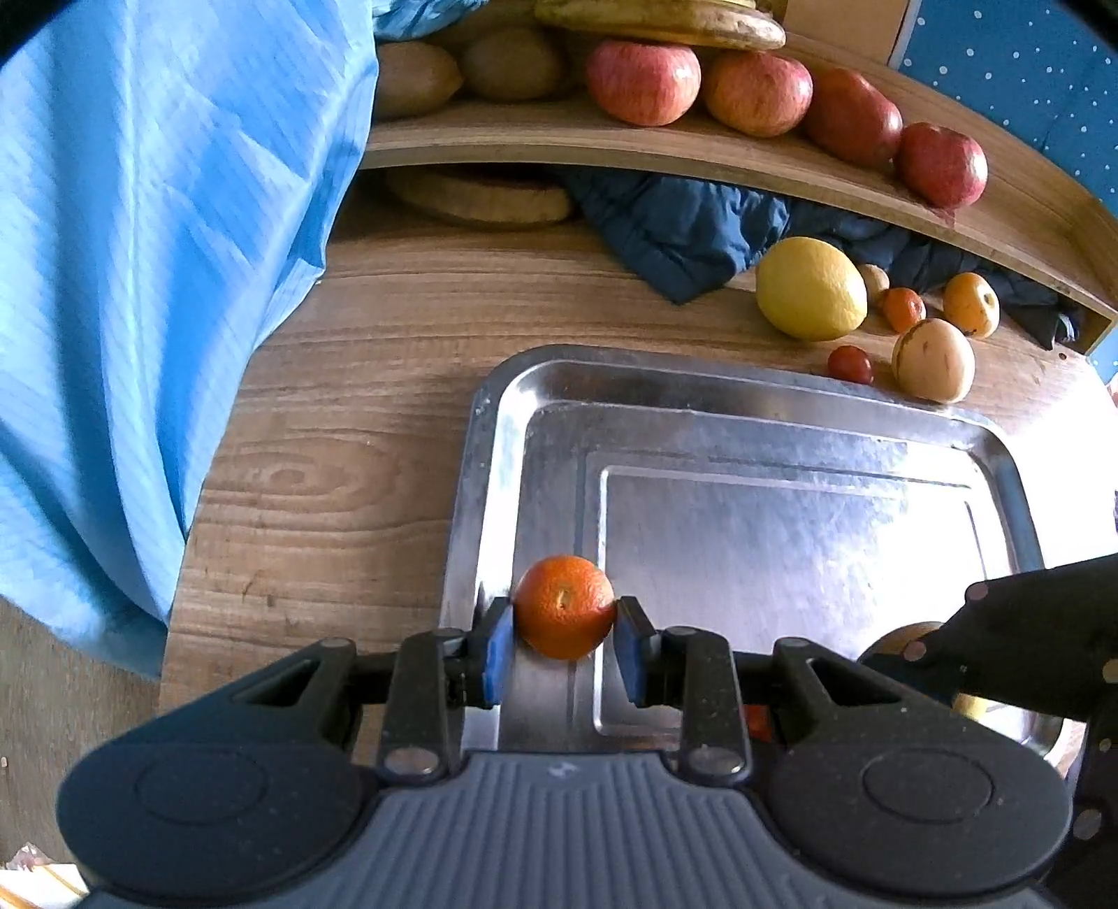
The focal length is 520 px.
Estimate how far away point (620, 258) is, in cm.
26.9
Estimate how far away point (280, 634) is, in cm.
16.8
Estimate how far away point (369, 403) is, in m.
0.219
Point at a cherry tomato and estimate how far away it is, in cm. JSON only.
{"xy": [850, 363], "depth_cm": 23.0}
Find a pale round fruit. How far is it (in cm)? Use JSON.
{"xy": [933, 361], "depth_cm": 21.2}
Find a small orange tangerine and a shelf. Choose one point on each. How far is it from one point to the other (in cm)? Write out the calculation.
Small orange tangerine: pixel (565, 607), depth ≈ 14.5 cm
Shelf: pixel (699, 149), depth ≈ 23.1 cm
Offset in the image plane ≈ 23.0 cm
Depth offset = 23.1 − 14.5 = 8.6 cm
Total distance = √(offset in the image plane² + depth offset²) = √(23.0² + 8.6²) = 24.6 cm
